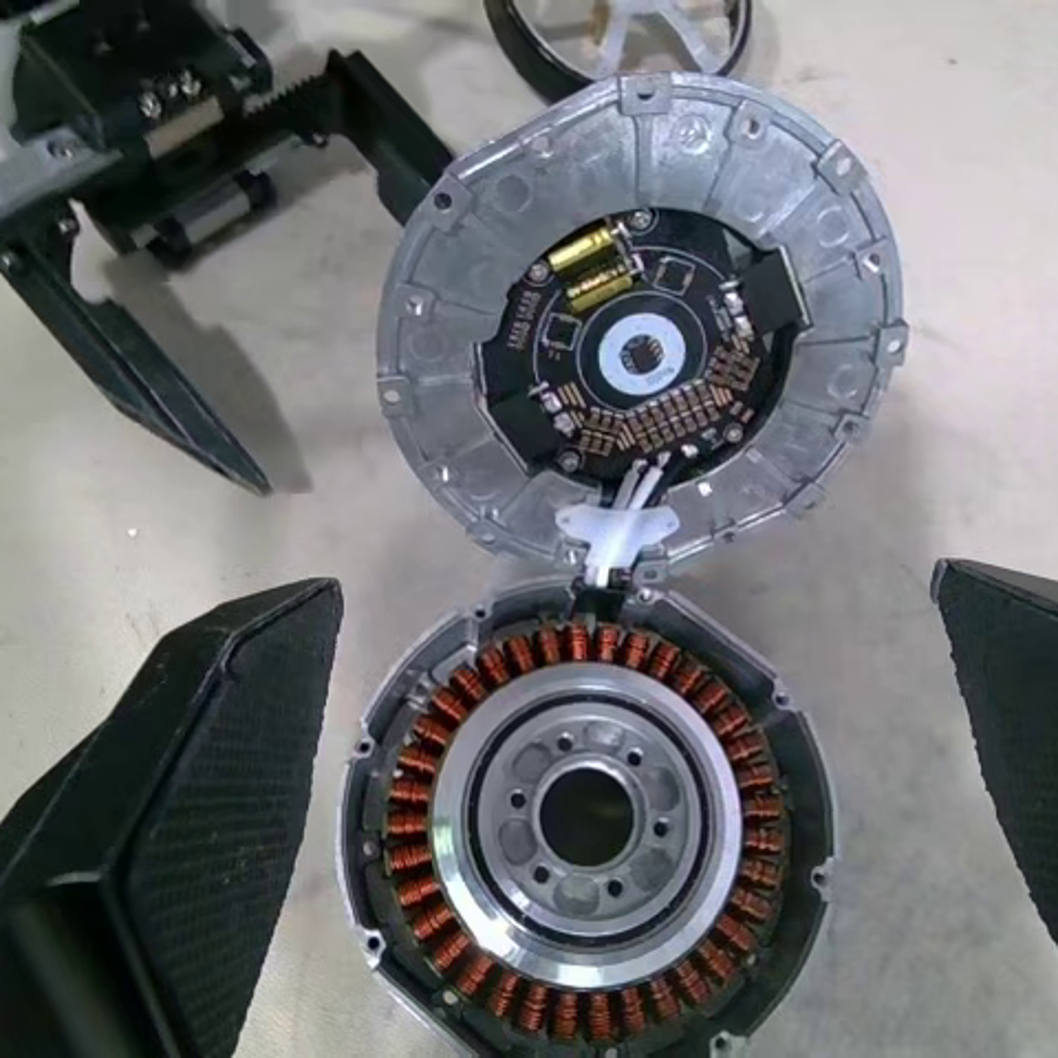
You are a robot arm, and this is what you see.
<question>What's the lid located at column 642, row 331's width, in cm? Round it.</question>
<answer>9 cm</answer>
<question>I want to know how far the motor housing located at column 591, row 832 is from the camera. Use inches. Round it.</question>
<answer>6 in</answer>
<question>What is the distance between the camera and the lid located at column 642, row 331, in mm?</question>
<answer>148 mm</answer>
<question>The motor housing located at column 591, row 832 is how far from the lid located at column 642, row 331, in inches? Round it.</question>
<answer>3 in</answer>
